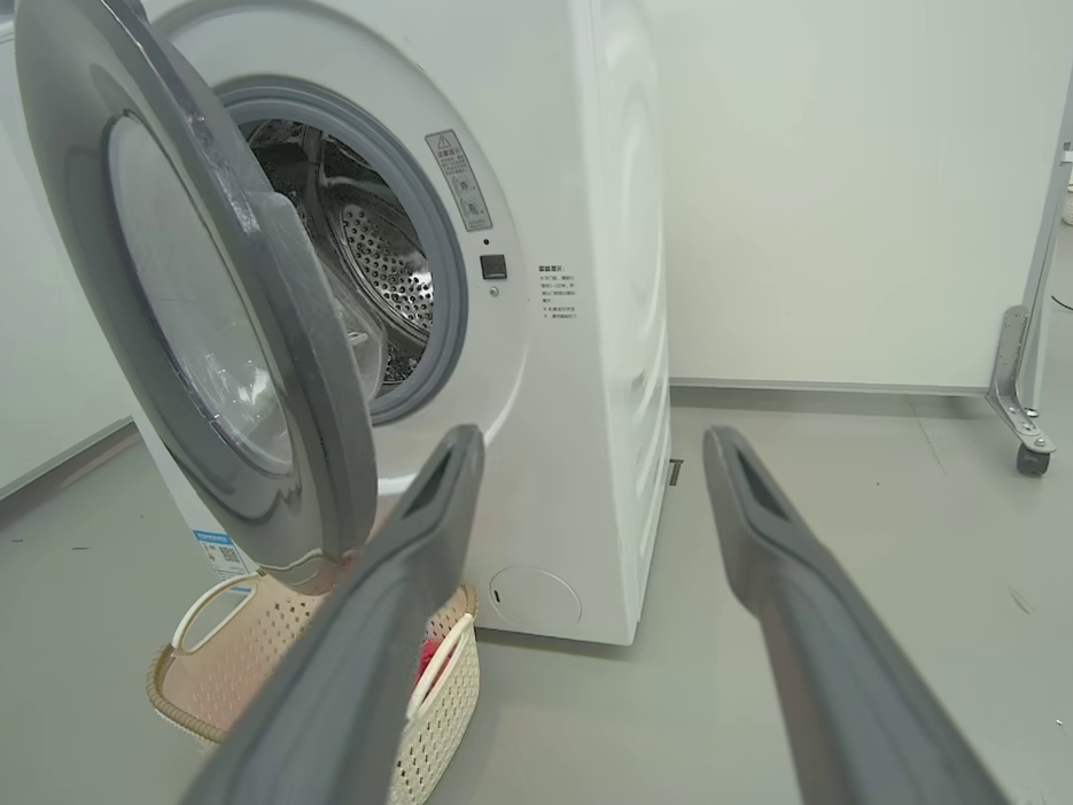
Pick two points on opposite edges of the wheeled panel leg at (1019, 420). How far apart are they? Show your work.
Actual span ≈ 24.9 cm
Edges: (1002, 324), (1030, 476)
Apparent span = √((1030 - 1002)² + (476 - 324)²) = 155 px
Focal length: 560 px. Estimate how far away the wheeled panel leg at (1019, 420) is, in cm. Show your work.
Distance = focal length × actual span / apparent span = 560 × 24.9 / 155 = 90.0 cm
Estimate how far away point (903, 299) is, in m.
0.929
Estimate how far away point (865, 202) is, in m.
0.872
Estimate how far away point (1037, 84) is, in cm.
73.3
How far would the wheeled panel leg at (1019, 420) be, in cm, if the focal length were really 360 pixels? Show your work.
Distance = focal length × actual span / apparent span = 360 × 24.9 / 155 = 57.8 cm
